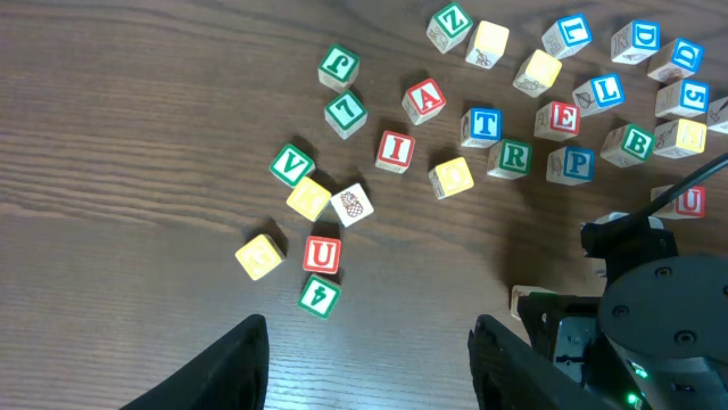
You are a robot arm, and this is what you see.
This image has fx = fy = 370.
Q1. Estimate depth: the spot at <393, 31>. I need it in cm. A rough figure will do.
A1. Estimated at 39 cm.

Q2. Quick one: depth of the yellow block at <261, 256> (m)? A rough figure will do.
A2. Its depth is about 0.32 m.

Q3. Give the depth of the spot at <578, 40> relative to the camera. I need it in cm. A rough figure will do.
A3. It's about 37 cm away.

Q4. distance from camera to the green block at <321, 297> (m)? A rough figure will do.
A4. Close to 0.33 m.

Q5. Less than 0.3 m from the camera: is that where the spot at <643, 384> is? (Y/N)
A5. Y.

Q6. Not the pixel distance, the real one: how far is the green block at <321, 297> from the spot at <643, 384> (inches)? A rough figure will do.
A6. Looks like 9 in.

